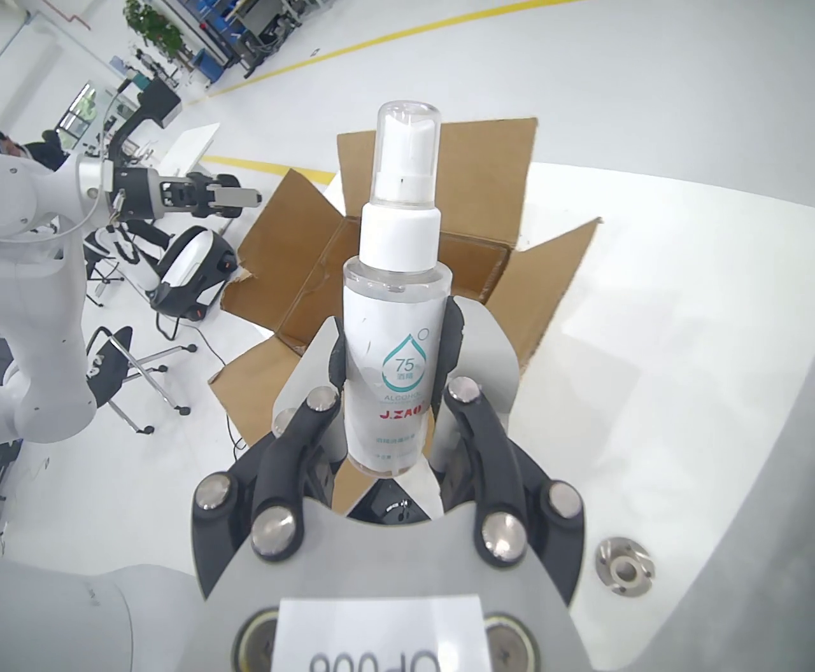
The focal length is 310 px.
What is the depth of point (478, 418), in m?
0.079
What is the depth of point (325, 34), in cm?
339.8
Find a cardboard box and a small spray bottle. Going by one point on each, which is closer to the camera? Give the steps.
Cardboard box: pixel (295, 251), depth ≈ 48.4 cm
Small spray bottle: pixel (397, 286), depth ≈ 9.5 cm
Compare the depths: 9.5 < 48.4
Closer to the camera: small spray bottle
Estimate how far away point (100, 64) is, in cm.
438.2
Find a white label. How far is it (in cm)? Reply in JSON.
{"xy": [428, 633], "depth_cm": 4.5}
